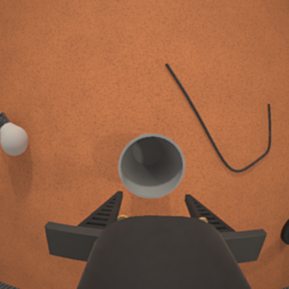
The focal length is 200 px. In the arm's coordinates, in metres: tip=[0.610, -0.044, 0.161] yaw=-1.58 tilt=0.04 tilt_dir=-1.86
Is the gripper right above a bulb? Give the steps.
Bulb: pixel (11, 135)
Going straight down, the gripper lands at: (145, 149)
Gap right in the picture ≈ -0.229 m
Gap up in the picture ≈ 0.018 m
Picture right, in the arm's axes = (cos(yaw), sin(yaw)) = (cos(-1.58), sin(-1.58)) = (-0.009, -1.000)
Picture up, in the arm's axes = (-sin(yaw), cos(yaw)) = (1.000, -0.009)
Move = gap right × picture right + gap up × picture up = -0.229 × (-0.009, -1.000) + 0.018 × (1.000, -0.009) = (0.020, 0.229) m
New position = tip + move = (0.610, -0.044) + (0.020, 0.229) = (0.630, 0.185) m
Length of the move = √(0.020² + 0.229²) = 0.230 m
Lined up (within 0.02 m)? 0.230 ≥ 0.02, so no
